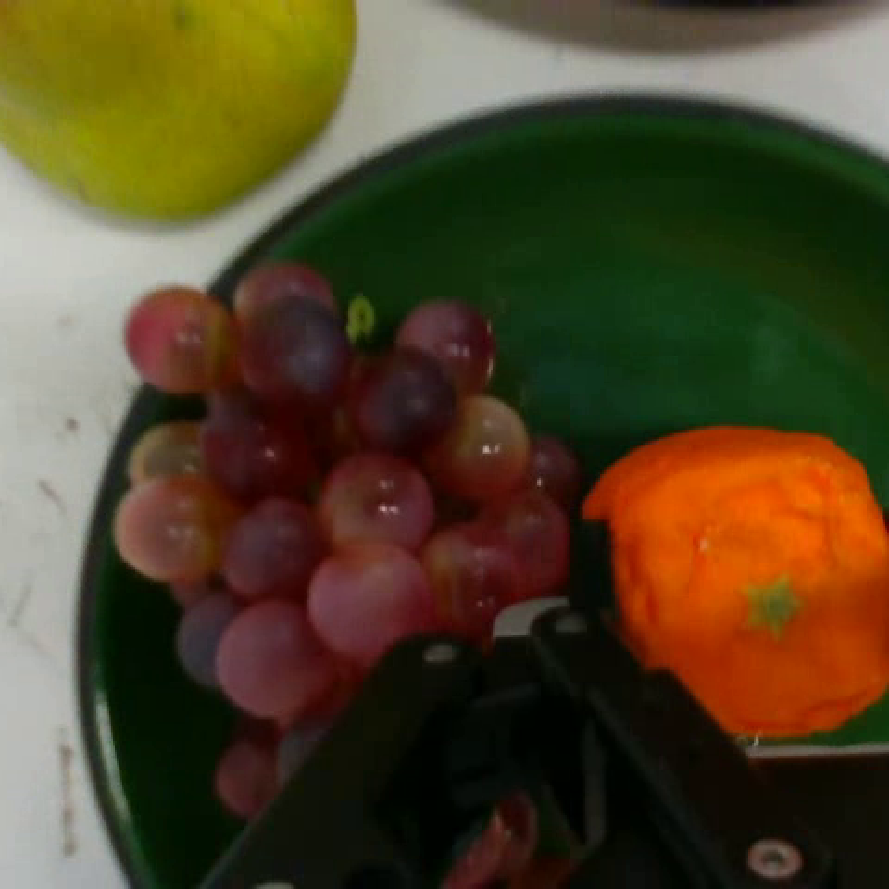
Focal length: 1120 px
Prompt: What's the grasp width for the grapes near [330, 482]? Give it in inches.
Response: 0.8 inches.

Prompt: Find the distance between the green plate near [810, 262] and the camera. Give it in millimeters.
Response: 234 millimeters.

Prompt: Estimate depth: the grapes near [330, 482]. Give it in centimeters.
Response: 20.0 centimeters.

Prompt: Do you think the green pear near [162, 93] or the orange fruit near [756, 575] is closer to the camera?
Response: The orange fruit.

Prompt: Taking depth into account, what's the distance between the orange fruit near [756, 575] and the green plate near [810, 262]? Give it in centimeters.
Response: 8.5 centimeters.

